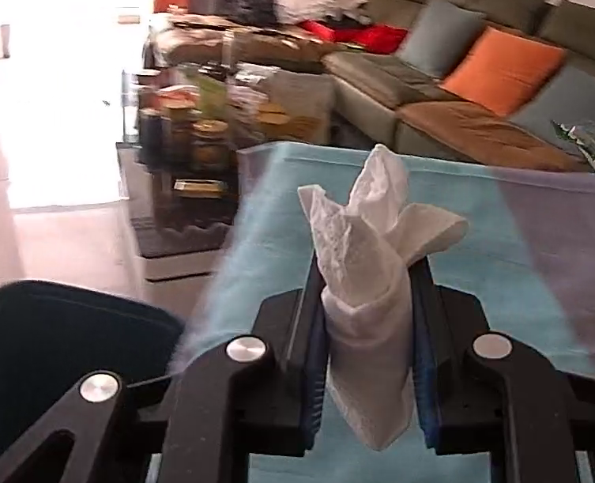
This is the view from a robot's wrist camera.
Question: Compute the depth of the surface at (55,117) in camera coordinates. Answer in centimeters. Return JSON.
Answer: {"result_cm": 234.0}

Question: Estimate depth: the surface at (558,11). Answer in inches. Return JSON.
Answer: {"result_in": 68.4}

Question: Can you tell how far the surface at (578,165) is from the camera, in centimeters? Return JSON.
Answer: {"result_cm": 134.1}

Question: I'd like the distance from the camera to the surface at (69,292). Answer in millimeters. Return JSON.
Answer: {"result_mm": 348}

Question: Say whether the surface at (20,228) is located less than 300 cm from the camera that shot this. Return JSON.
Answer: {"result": true}

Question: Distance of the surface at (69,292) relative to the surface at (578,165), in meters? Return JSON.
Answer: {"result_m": 1.477}

